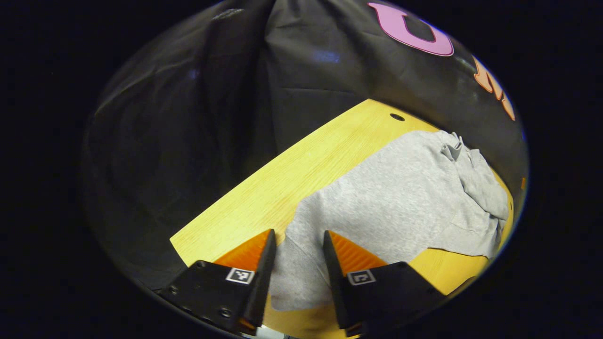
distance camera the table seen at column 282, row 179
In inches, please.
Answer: 7.9 in
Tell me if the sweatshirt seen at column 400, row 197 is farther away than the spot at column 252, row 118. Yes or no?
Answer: No
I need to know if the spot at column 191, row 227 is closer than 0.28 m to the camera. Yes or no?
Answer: Yes
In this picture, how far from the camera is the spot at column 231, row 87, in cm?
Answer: 35.4 cm
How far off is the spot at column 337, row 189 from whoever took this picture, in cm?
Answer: 18.2 cm
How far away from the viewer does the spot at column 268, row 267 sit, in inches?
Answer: 3.5 in
